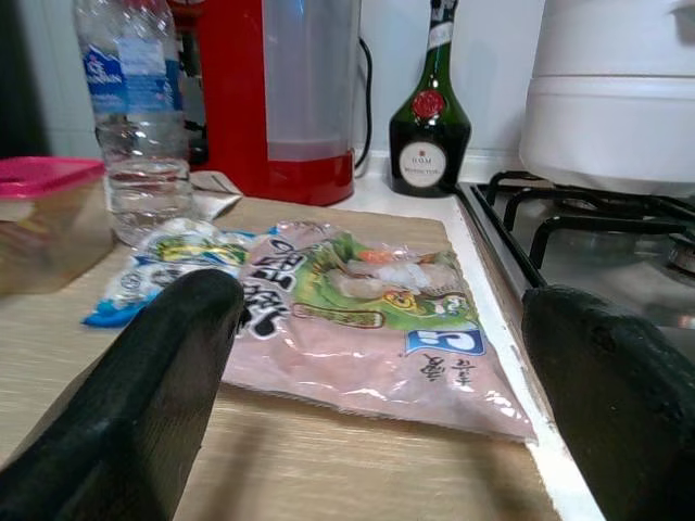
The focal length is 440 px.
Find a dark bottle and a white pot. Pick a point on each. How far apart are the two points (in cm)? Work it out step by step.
Dark bottle: at (430, 127), depth ≈ 48.5 cm
White pot: at (616, 135), depth ≈ 35.5 cm
Difference across the image ≈ 13.4 cm
Depth difference = 48.5 - 35.5 = 13.0 cm
Distance = √(difference across the image² + depth difference²) = √(13.4² + 13.0²) = 18.7 cm
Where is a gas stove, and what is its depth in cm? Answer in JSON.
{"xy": [641, 268], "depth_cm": 27.7}
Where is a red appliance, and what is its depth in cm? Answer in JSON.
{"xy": [278, 59], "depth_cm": 39.9}
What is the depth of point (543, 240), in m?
0.287
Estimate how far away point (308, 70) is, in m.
0.412
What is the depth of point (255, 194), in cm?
43.6
